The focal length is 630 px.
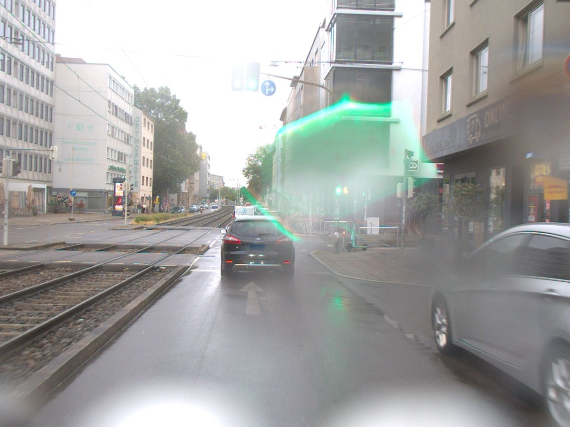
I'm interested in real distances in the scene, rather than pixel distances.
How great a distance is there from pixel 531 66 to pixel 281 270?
744 cm

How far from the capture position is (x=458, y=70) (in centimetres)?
2103

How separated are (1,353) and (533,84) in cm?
1231

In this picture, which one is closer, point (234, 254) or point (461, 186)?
point (234, 254)

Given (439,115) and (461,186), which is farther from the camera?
(439,115)

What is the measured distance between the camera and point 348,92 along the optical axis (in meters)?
46.1

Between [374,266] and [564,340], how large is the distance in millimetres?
13327

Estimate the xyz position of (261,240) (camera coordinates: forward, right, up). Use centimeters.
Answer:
(1418, -53, -58)

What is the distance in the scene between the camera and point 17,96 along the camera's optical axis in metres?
72.1

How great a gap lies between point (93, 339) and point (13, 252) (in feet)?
54.9

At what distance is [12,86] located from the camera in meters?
69.8

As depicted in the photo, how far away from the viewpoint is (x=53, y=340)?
787cm

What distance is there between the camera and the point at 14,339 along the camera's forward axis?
23.6ft

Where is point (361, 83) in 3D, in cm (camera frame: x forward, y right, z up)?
(4135, 503, 820)

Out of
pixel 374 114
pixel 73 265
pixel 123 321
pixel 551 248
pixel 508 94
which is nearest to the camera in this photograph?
pixel 551 248

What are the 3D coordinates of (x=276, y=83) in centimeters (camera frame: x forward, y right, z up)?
(2365, -34, 469)

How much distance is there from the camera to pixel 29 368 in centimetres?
586

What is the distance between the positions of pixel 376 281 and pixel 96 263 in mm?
8224

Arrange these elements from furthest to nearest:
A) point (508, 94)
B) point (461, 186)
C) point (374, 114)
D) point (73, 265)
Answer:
1. point (374, 114)
2. point (461, 186)
3. point (73, 265)
4. point (508, 94)

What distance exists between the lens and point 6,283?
13489 millimetres

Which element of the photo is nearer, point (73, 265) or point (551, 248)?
point (551, 248)

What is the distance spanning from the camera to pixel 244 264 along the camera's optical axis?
553 inches

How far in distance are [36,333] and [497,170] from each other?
1516 centimetres
